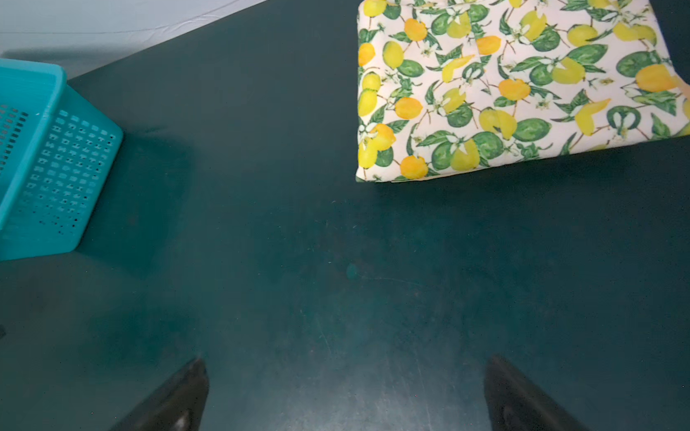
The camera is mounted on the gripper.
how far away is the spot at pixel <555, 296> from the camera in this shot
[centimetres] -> Roughly 22.9 cm
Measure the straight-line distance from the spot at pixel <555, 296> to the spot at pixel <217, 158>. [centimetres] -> Roughly 40.1 cm
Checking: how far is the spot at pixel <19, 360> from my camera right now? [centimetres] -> Roughly 41.6 cm
